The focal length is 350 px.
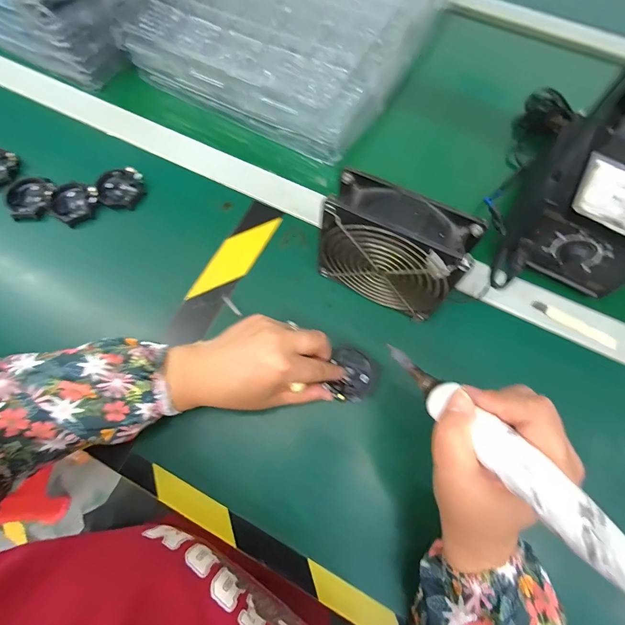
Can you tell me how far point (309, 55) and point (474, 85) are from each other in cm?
32.3

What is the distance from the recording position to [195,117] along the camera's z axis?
52.0 cm

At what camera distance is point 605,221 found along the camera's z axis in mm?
281

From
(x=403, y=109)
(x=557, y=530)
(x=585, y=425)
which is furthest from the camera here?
(x=403, y=109)

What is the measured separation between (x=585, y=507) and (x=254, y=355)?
0.216m

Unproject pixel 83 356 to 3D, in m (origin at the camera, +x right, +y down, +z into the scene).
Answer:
(-0.178, 0.034, 0.275)

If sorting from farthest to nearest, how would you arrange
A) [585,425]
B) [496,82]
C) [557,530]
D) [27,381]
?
[496,82]
[585,425]
[27,381]
[557,530]

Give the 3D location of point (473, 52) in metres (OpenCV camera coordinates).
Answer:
(0.256, -0.413, 0.564)

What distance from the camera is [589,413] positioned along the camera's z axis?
35.1 cm

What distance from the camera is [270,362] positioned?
27.7 cm

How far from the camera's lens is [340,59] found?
0.417m

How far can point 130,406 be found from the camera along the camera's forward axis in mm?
276

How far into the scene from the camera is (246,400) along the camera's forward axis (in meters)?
0.292

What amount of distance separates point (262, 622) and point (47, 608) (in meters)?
0.119

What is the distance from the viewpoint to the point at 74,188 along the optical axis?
1.347ft

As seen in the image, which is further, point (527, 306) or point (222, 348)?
point (527, 306)

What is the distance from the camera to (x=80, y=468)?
100.2 cm

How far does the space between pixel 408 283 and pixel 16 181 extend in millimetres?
455

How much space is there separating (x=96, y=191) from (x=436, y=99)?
0.558 metres

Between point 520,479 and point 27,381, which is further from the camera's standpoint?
point 27,381

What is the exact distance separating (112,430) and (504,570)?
289mm

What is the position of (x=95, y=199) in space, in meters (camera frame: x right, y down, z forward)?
(-0.240, -0.124, 0.391)

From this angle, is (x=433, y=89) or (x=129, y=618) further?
(x=433, y=89)
